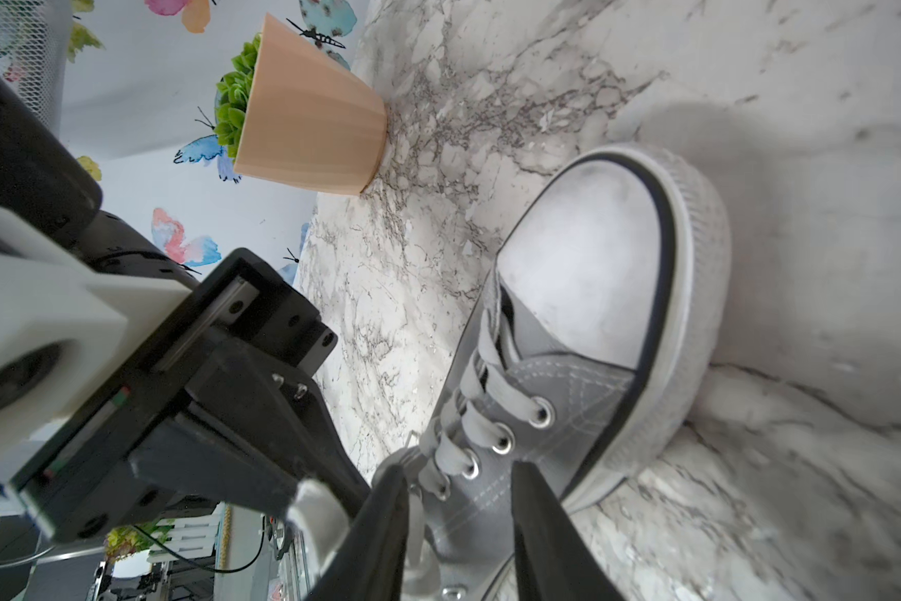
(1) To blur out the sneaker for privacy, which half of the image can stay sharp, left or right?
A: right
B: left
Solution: B
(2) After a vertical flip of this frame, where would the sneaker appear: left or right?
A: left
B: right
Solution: B
